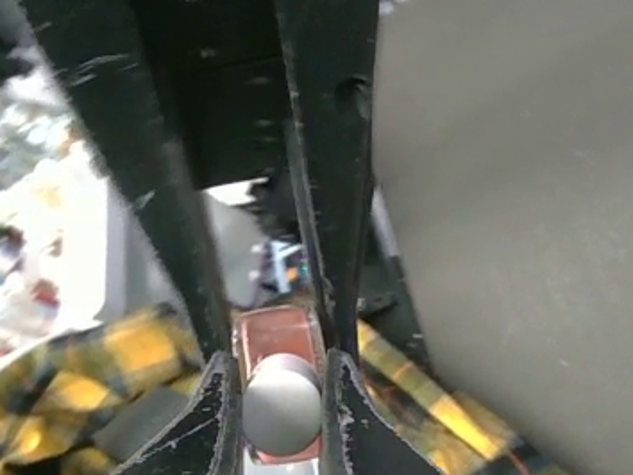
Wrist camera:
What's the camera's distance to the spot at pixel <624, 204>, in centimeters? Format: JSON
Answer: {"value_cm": 54.2}
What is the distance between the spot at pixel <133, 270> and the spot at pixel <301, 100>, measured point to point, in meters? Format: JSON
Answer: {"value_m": 0.753}
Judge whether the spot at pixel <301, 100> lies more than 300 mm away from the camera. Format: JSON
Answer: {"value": false}
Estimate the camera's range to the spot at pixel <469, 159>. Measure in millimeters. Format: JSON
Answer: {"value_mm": 641}
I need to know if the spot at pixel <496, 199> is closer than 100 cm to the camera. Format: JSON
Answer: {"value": true}
